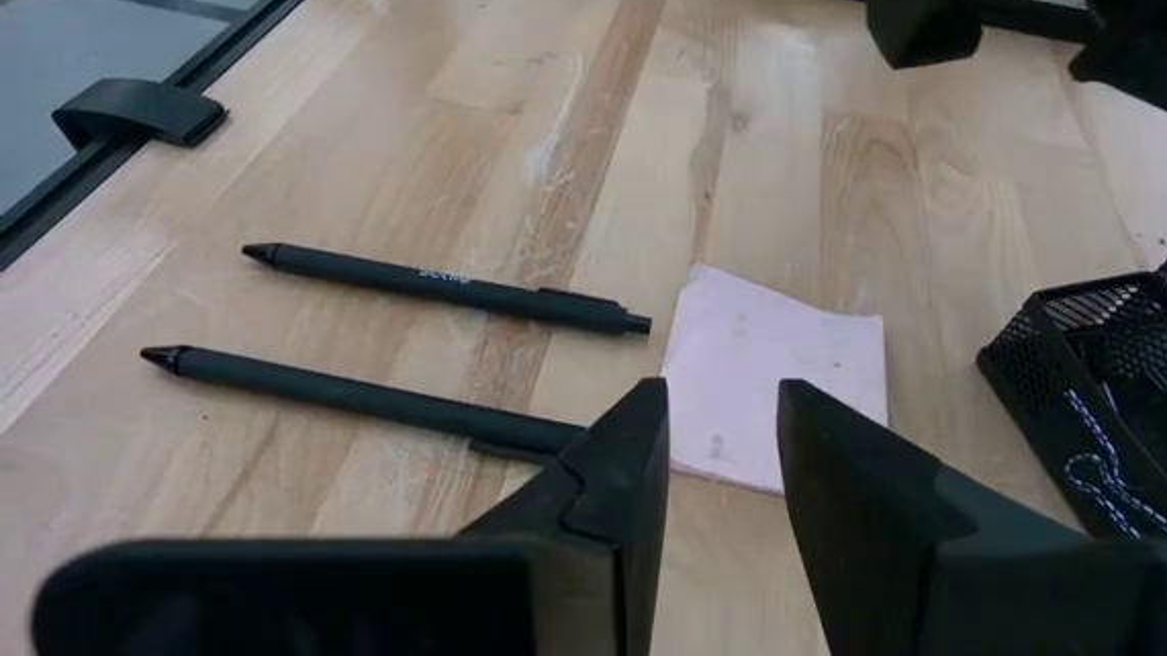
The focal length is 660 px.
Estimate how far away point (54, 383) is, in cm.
19.8
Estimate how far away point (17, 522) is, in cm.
17.2
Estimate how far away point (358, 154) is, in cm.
27.5
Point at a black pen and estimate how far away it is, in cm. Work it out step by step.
Position in the image: (542, 305)
Opposite edges: (246, 247), (650, 325)
Apparent span = √((650 - 246)² + (325 - 247)²) = 411 px
Actual span ≈ 14.4 cm
Depth = focal length · actual span / apparent span = 660 · 14.4 / 411 = 23.1 cm
